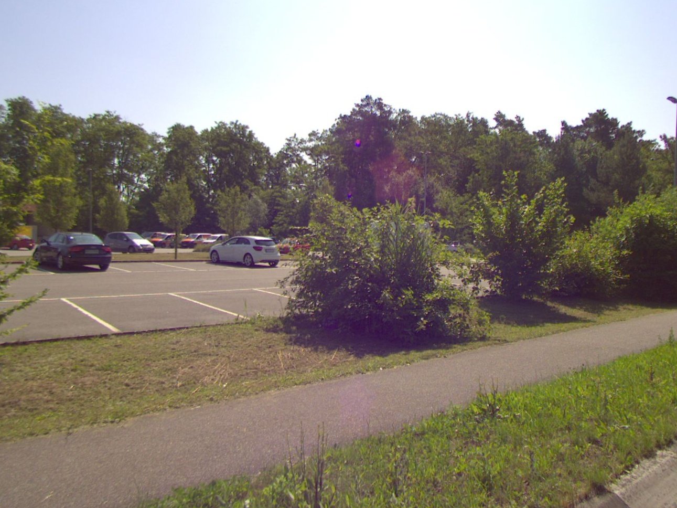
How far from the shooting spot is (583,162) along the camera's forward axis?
5669cm

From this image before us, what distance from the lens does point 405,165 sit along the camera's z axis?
245 ft

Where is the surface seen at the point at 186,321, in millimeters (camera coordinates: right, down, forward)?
(-2979, 1279, 10244)

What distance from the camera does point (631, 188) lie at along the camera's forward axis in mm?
48344

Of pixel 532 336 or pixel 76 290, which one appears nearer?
pixel 532 336

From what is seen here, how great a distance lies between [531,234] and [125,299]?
10.8 metres

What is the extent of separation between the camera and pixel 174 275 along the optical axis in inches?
764

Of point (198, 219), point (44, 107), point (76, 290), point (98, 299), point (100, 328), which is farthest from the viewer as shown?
point (198, 219)

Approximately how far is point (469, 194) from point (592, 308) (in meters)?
47.0

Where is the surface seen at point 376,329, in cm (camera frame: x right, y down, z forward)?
(73, 140, 1012)

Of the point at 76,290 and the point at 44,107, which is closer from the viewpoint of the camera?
the point at 44,107

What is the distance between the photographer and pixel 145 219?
73.3 metres

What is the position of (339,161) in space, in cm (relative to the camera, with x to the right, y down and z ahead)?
(7, -1290, 7549)

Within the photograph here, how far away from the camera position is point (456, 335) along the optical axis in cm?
963

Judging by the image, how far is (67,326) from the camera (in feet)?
30.5

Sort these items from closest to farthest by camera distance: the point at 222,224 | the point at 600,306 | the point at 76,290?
1. the point at 76,290
2. the point at 600,306
3. the point at 222,224

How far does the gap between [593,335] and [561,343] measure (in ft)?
4.45

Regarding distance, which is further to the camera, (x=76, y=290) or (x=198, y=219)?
(x=198, y=219)

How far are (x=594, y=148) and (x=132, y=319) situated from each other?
62.5 meters

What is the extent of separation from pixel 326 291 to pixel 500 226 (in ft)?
23.1

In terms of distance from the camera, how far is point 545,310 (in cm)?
1395

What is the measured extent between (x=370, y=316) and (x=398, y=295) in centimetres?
70

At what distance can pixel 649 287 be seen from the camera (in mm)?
18327
